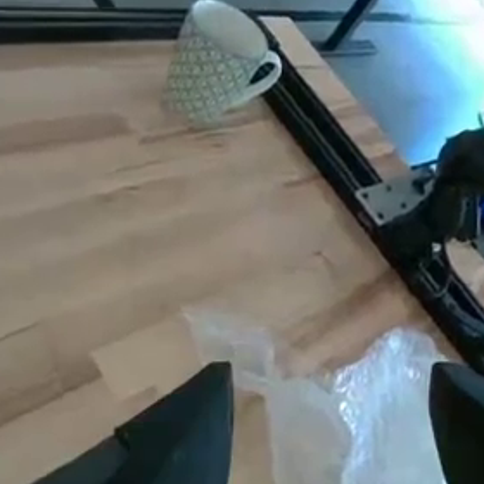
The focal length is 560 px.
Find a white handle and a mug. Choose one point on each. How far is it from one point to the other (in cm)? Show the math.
White handle: at (272, 57), depth: about 58.4 cm
Mug: at (222, 56), depth: about 54.3 cm
Offset in the image plane: about 5.0 cm
Depth offset = 58.4 - 54.3 = 4.1 cm
Distance = sqrt(offset in the image plane^2 + depth offset^2) = sqrt(5.0^2 + 4.1^2) = 6.5 cm
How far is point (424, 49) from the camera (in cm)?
323.1
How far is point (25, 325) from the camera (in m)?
0.402
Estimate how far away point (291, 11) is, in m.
2.634
